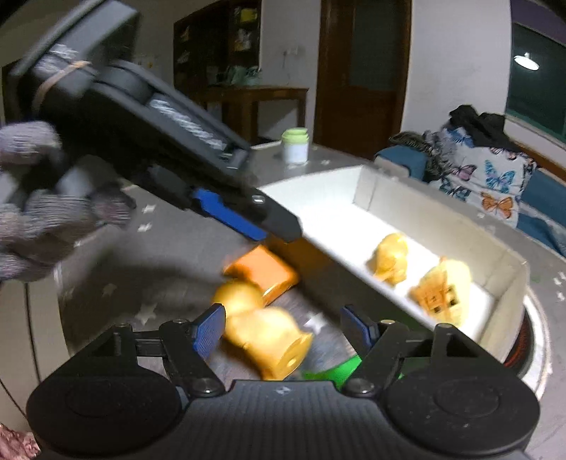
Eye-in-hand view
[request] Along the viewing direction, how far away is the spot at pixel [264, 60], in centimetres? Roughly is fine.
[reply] ~218 cm
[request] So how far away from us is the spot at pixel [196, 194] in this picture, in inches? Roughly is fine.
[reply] ~7 in
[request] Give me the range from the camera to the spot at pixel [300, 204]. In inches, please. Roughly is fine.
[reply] ~13 in
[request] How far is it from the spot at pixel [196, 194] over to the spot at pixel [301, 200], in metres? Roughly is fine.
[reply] ~0.18 m
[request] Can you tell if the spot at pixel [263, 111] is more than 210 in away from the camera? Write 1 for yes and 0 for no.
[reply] 0
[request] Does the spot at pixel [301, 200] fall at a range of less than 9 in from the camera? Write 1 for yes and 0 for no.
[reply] 0
